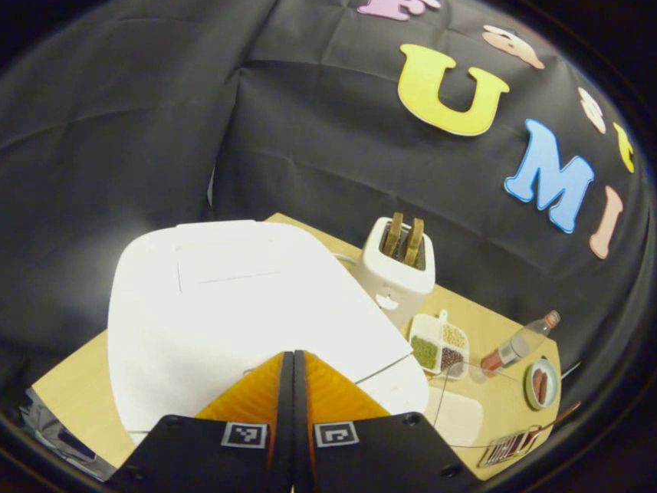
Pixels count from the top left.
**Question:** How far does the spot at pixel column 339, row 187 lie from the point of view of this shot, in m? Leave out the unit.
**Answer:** 0.788

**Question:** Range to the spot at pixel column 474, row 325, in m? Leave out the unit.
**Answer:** 0.587

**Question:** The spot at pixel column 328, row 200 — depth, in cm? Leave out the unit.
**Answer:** 82.1

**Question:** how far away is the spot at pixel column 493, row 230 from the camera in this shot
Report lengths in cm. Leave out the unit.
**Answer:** 70.9

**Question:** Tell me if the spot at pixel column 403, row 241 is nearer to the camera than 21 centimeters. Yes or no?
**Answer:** no

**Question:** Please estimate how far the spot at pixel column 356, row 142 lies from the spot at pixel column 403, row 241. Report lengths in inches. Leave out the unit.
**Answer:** 16.2

